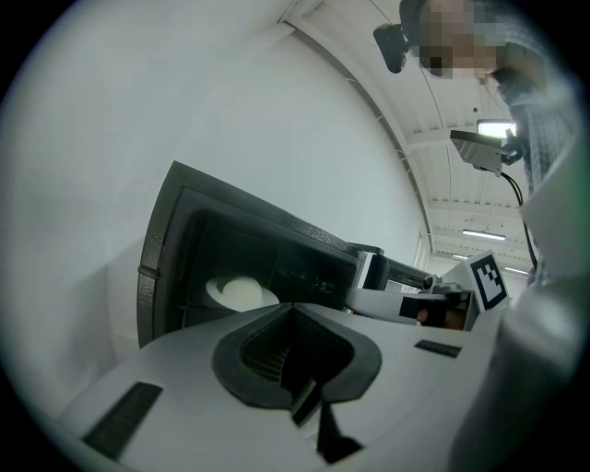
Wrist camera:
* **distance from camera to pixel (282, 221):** 153 mm
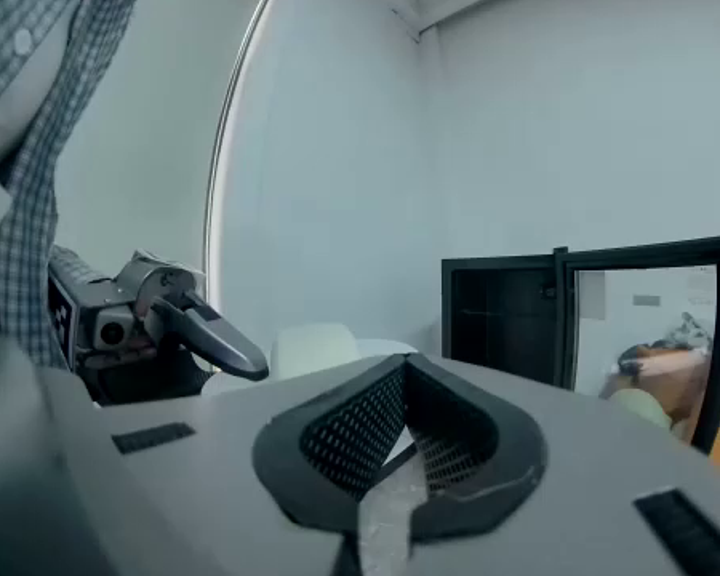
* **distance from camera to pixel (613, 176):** 567 mm
